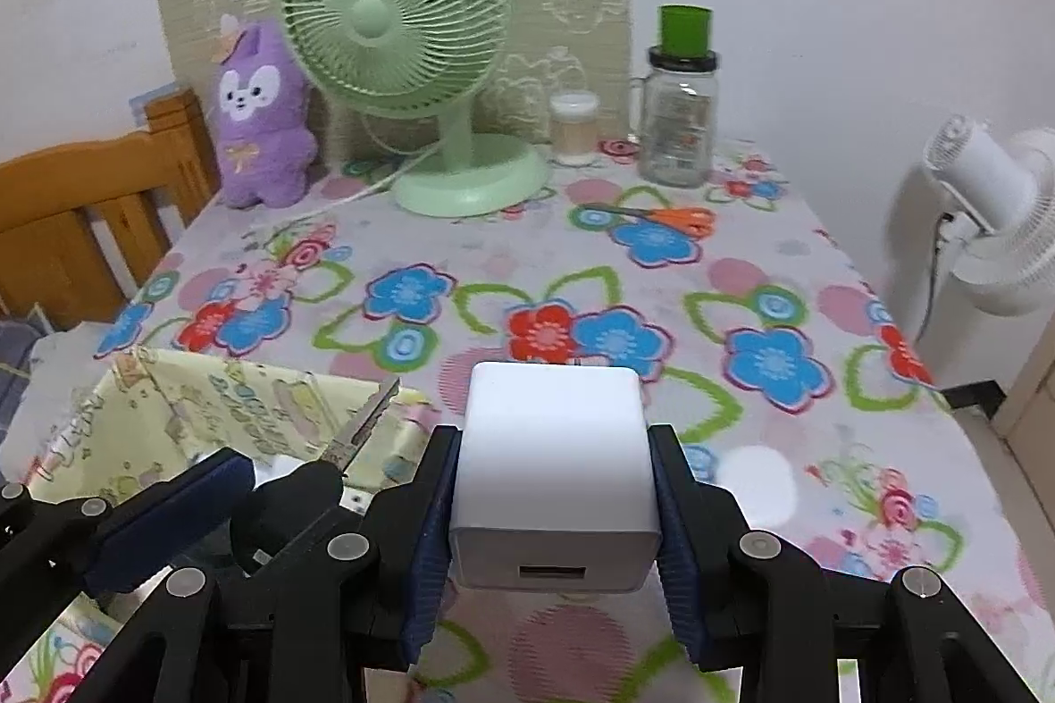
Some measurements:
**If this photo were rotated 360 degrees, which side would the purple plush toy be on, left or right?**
left

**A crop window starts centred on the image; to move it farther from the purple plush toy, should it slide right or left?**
right

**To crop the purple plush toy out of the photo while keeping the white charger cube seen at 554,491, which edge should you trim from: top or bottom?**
top

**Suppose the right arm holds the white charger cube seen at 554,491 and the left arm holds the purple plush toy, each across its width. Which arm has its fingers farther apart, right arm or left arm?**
left arm

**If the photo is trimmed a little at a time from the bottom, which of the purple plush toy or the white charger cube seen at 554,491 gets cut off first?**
the white charger cube

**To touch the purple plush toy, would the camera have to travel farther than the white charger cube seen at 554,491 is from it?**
yes

